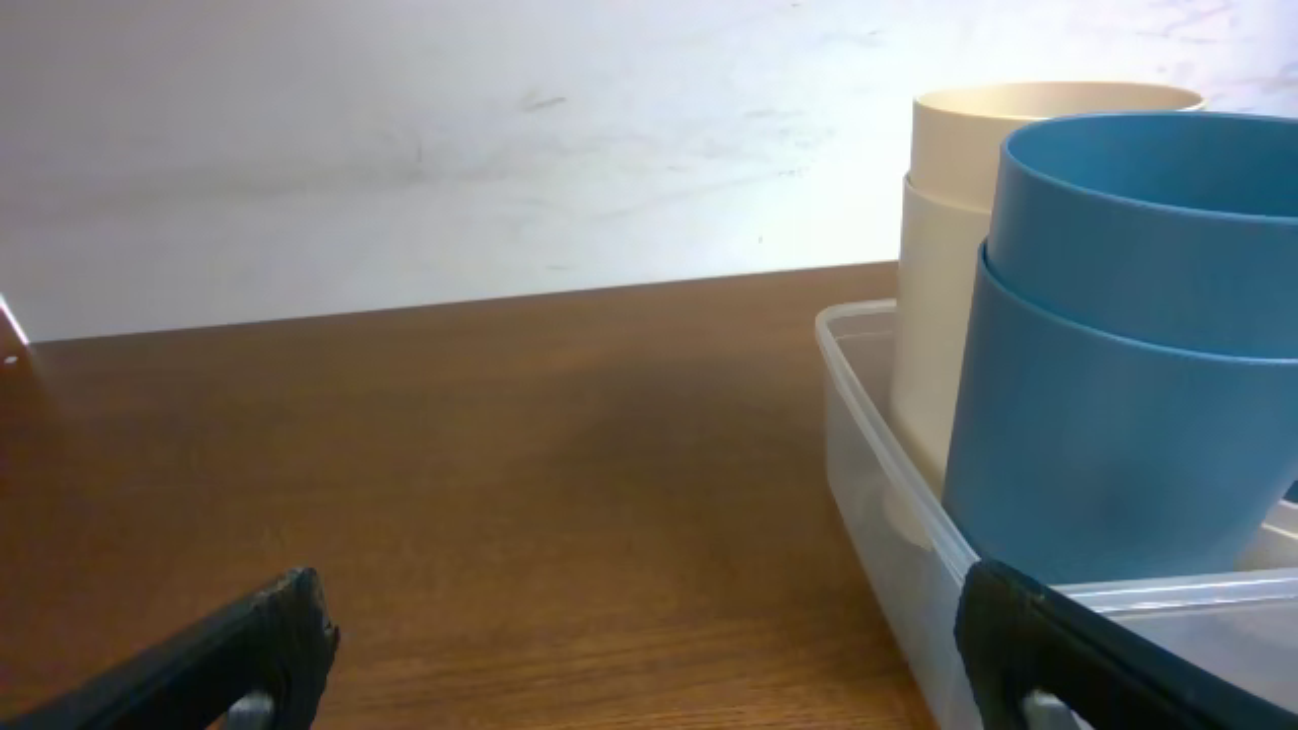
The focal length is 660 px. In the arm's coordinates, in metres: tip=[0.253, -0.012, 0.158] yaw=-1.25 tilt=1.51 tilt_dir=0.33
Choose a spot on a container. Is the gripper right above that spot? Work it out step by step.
Container: pixel (1219, 619)
Where the gripper would land: below the image
Offset right in the image ≈ 0.147 m
Offset up in the image ≈ 0.053 m
Image right, in the arm's axes = (cos(yaw), sin(yaw)) = (cos(-1.25), sin(-1.25)) = (0.315, -0.949)
Image up, in the arm's axes = (-sin(yaw), cos(yaw)) = (0.949, 0.315)
Move = offset right * image right + offset up * image up = 0.147 * (0.315, -0.949) + 0.053 * (0.949, 0.315) = (0.097, -0.123) m
New position = tip + move = (0.253, -0.012) + (0.097, -0.123) = (0.350, -0.135) m
Length of the move = sqrt(0.097^2 + (-0.123)^2) = 0.157 m
Lined up (within 0.02 m)? 0.157 >= 0.02, so no
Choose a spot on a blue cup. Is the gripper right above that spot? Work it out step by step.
Blue cup: pixel (1142, 240)
Where the gripper would land: below the image
Offset right in the image ≈ 0.105 m
Offset up in the image ≈ 0.066 m
Image right, in the arm's axes = (cos(yaw), sin(yaw)) = (cos(-1.25), sin(-1.25)) = (0.315, -0.949)
Image up, in the arm's axes = (-sin(yaw), cos(yaw)) = (0.949, 0.315)
Move = offset right * image right + offset up * image up = 0.105 * (0.315, -0.949) + 0.066 * (0.949, 0.315) = (0.096, -0.079) m
New position = tip + move = (0.253, -0.012) + (0.096, -0.079) = (0.349, -0.091) m
Length of the move = sqrt(0.096^2 + (-0.079)^2) = 0.124 m
Lined up (within 0.02 m)? 0.124 >= 0.02, so no
